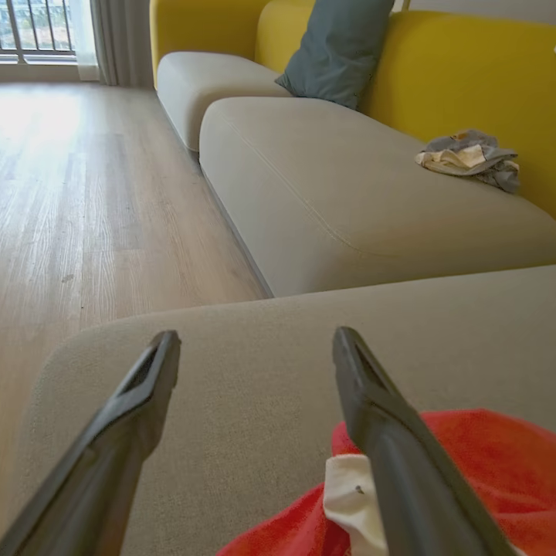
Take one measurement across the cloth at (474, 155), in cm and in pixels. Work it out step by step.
Physical size ≈ 18.2 cm
Edges: (428, 143), (518, 168)
Size in pixels = √((518 - 428)² + (168 - 143)²) = 93 px
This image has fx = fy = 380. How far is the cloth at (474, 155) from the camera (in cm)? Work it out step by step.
Distance from the camera = focal length · physical size / size in pixels = 380 · 18.2 / 93 = 74.4 cm
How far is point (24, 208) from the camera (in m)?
1.30
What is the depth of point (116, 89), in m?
2.76
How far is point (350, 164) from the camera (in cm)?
82.1
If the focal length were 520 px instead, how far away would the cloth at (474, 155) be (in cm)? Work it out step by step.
Distance from the camera = focal length · physical size / size in pixels = 520 · 18.2 / 93 = 101.8 cm
